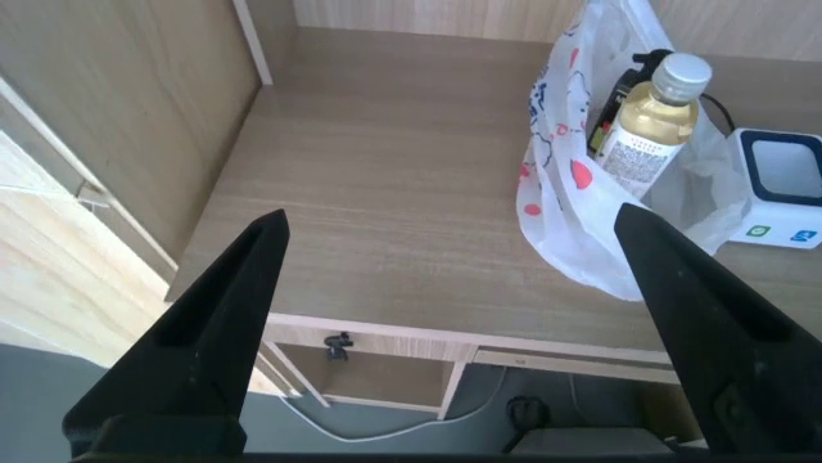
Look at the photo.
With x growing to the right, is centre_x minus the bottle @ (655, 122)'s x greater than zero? no
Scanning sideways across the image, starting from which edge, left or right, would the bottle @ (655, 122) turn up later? left
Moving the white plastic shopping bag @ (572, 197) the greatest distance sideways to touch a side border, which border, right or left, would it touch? left
